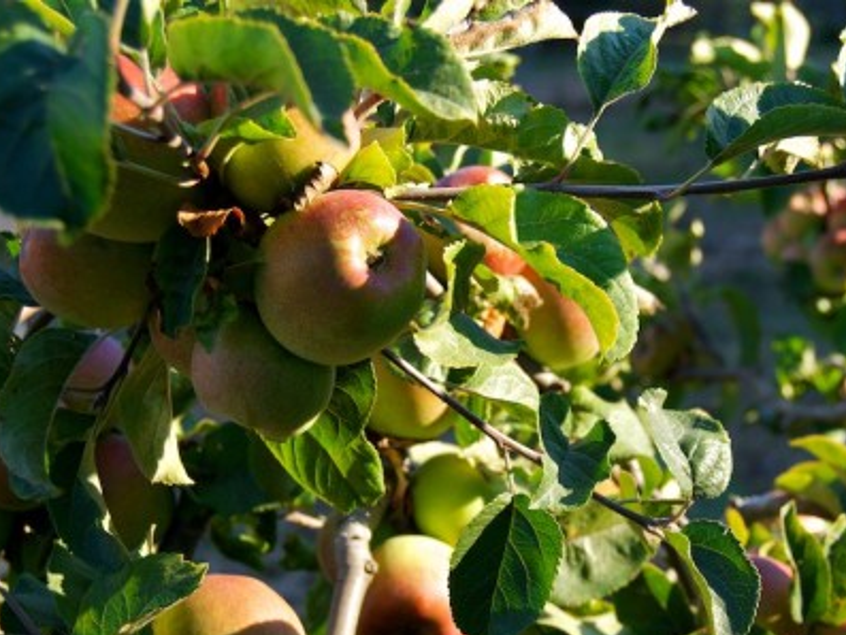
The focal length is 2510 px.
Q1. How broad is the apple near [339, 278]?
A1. 75 mm wide.

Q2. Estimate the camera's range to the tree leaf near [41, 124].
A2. About 906 mm.

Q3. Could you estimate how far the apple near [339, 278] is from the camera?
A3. 1100 mm or so.

